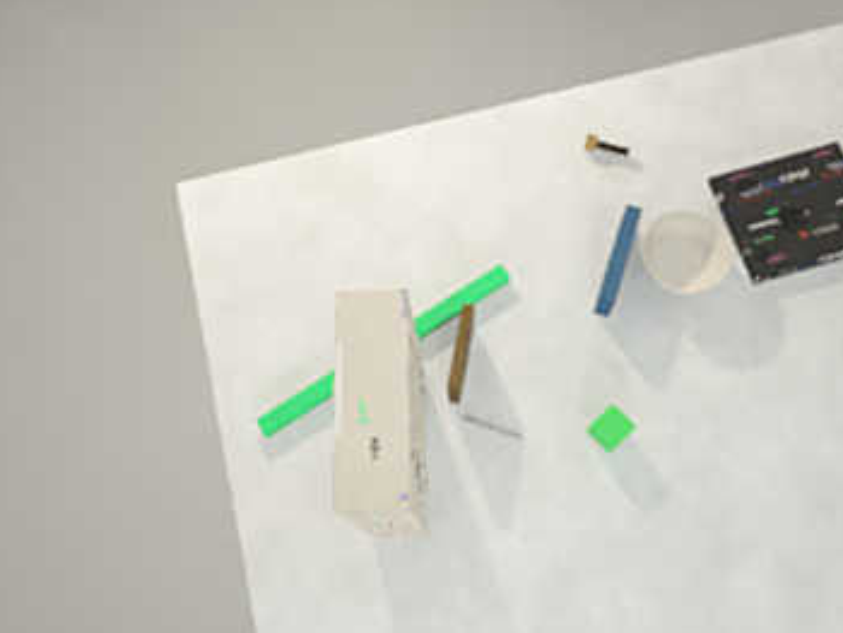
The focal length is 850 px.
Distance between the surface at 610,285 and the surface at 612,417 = 0.13 metres
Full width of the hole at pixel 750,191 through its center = 0.03 metres
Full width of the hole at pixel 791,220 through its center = 0.03 metres
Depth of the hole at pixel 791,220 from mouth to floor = 0.01 metres
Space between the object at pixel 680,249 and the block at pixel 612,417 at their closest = 0.13 metres
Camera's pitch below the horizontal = 71 degrees
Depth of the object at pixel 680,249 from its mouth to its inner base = 0.04 metres
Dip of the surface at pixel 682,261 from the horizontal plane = 0 degrees
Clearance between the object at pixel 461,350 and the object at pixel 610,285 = 0.12 metres
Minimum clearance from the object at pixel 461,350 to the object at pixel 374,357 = 0.02 metres
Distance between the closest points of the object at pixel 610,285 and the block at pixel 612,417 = 0.10 metres
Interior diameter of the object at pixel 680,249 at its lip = 0.09 metres
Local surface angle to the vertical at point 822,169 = 90 degrees
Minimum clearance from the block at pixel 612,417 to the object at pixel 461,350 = 0.13 metres
